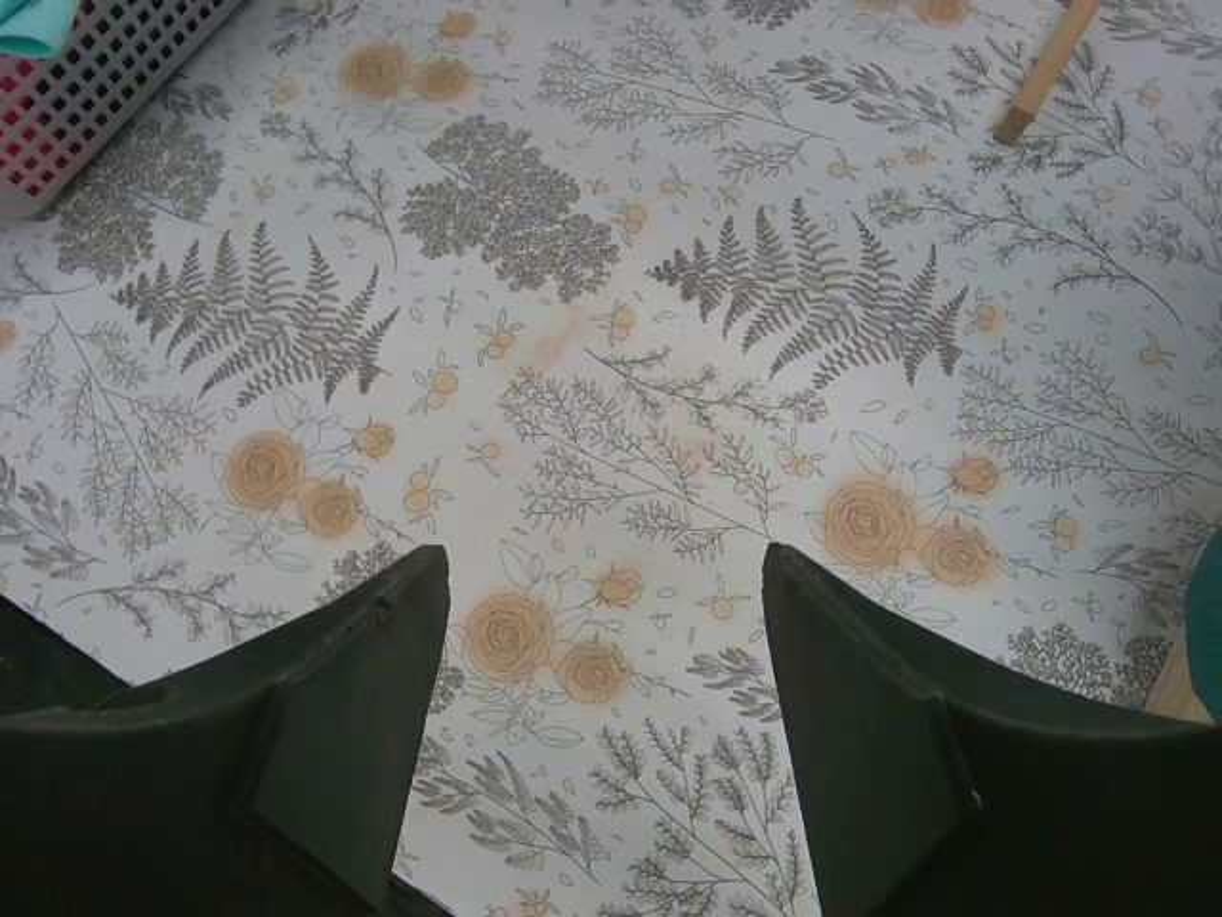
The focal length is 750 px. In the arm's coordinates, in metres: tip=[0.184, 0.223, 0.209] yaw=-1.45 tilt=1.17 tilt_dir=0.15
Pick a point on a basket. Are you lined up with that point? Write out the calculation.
Basket: at (65, 104)
Going straight down, the gripper lands at: (643, 636)
Error right in the picture ≈ -0.299 m
Error up in the picture ≈ 0.270 m
Picture right, in the arm's axes = (cos(yaw), sin(yaw)) = (cos(-1.45), sin(-1.45)) = (0.121, -0.993)
Picture up, in the arm's axes = (-sin(yaw), cos(yaw)) = (0.993, 0.121)
Move = error right · picture right + error up · picture up = -0.299 · (0.121, -0.993) + 0.270 · (0.993, 0.121) = (0.232, 0.330) m
Target = tip + move = (0.184, 0.223) + (0.232, 0.330) = (0.416, 0.553) m
Distance to move = √(0.232² + 0.330²) = 0.403 m
Lined up (within 0.02 m)? 0.403 ≥ 0.02, so no
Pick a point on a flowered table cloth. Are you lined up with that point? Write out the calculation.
Flowered table cloth: at (604, 297)
Going straight down, the gripper lands at: (643, 636)
Error right in the picture ≈ -0.018 m
Error up in the picture ≈ 0.167 m
Picture right, in the arm's axes = (cos(yaw), sin(yaw)) = (cos(-1.45), sin(-1.45)) = (0.121, -0.993)
Picture up, in the arm's axes = (-sin(yaw), cos(yaw)) = (0.993, 0.121)
Move = error right · picture right + error up · picture up = -0.018 · (0.121, -0.993) + 0.167 · (0.993, 0.121) = (0.164, 0.038) m
Target = tip + move = (0.184, 0.223) + (0.164, 0.038) = (0.348, 0.261) m
Distance to move = √(0.164² + 0.038²) = 0.168 m
Lined up (within 0.02 m)? 0.168 ≥ 0.02, so no
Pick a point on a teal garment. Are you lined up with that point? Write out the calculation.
Teal garment: at (35, 39)
Going straight down, the gripper lands at: (643, 636)
Error right in the picture ≈ -0.236 m
Error up in the picture ≈ 0.224 m
Picture right, in the arm's axes = (cos(yaw), sin(yaw)) = (cos(-1.45), sin(-1.45)) = (0.121, -0.993)
Picture up, in the arm's axes = (-sin(yaw), cos(yaw)) = (0.993, 0.121)
Move = error right · picture right + error up · picture up = -0.236 · (0.121, -0.993) + 0.224 · (0.993, 0.121) = (0.194, 0.261) m
Target = tip + move = (0.184, 0.223) + (0.194, 0.261) = (0.378, 0.484) m
Distance to move = √(0.194² + 0.261²) = 0.325 m
Lined up (within 0.02 m)? 0.325 ≥ 0.02, so no
